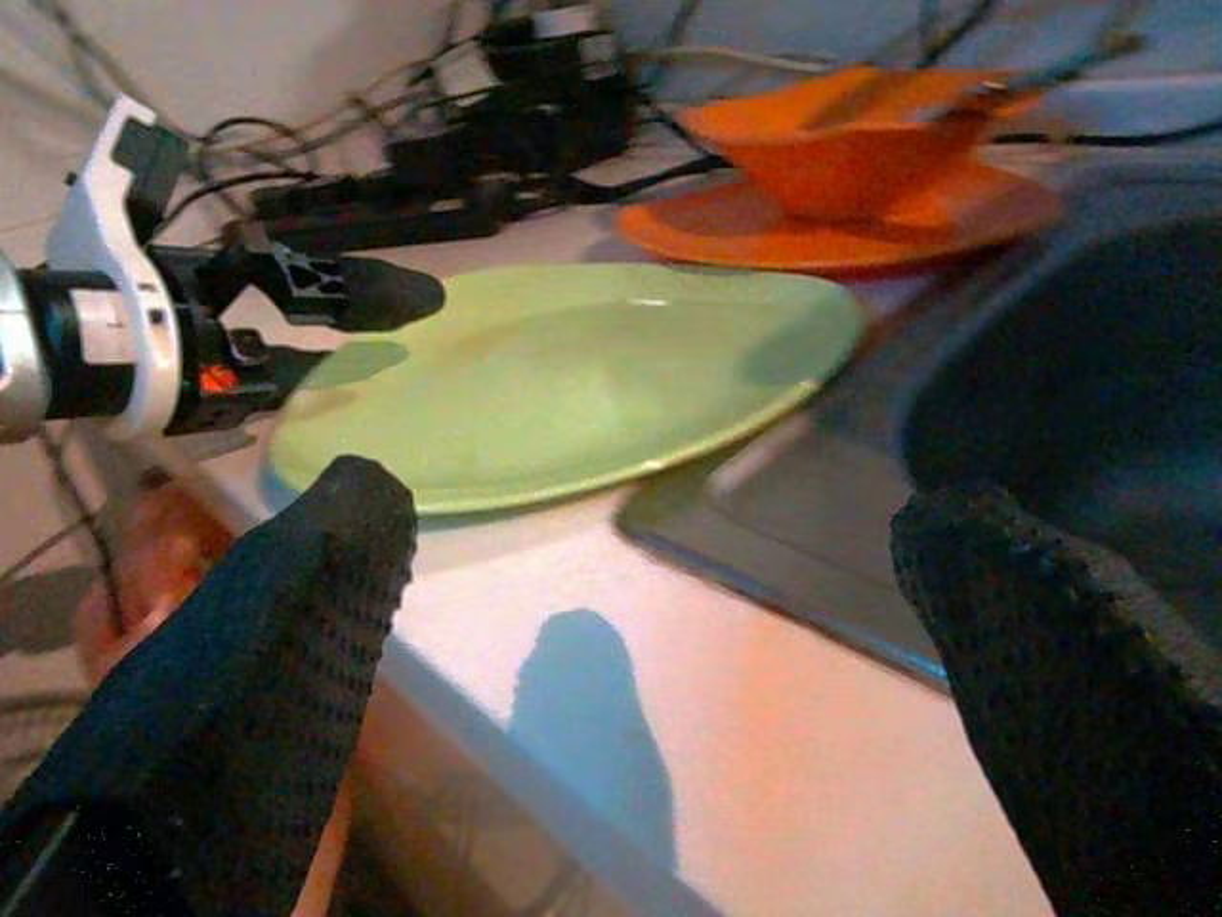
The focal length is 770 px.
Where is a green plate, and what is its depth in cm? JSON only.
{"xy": [562, 381], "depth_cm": 30.7}
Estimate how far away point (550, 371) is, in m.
0.32
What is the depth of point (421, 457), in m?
0.27
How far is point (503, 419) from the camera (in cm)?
28.8
